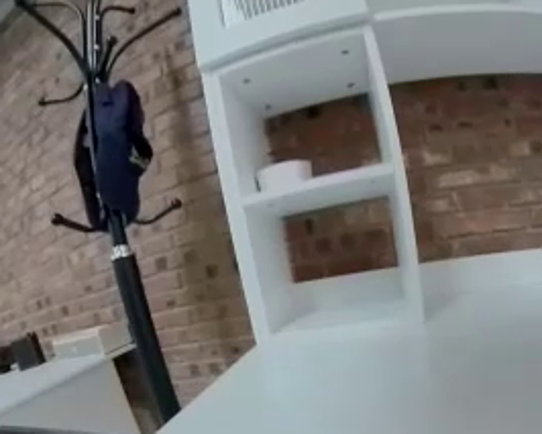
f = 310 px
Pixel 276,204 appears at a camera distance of 23.8 in.
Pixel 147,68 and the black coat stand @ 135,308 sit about 32.5 in from each other.
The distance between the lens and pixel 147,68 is 41.1 in.
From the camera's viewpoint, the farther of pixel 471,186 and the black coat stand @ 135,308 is pixel 471,186.
